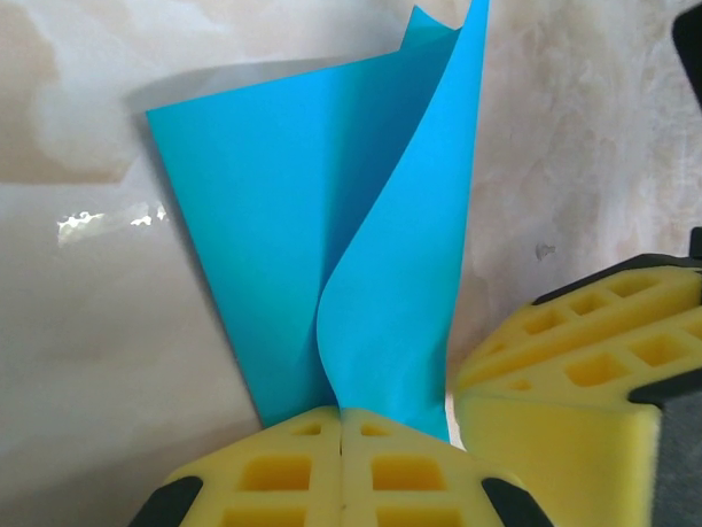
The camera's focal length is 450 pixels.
Compute the norm of the vector from the curled paper plane near <311, 203> to pixel <131, 304>. Use cm. Answer: 3.3 cm
Taking depth into account, what's the distance between pixel <73, 150> and pixel <535, 348>? Use cm. Answer: 9.4 cm
Which of the two, pixel <201, 257> or pixel <671, 193>, is further from the camera? Answer: pixel <671, 193>
how far away is the curled paper plane near <311, 203> from the camera in this shot
Use cm. Answer: 7.9 cm
What distance separates pixel <131, 304> from the camera? Use cm. Answer: 6.6 cm
How far does the camera sit from pixel <535, 348>? Use cm. Answer: 10.0 cm
Where along the depth axis is pixel <49, 233>, counting from the camera? Use cm. Answer: 5.9 cm
Any idea how far pixel <49, 233> is from pixel <671, 193>? Use cm. Answer: 30.4 cm
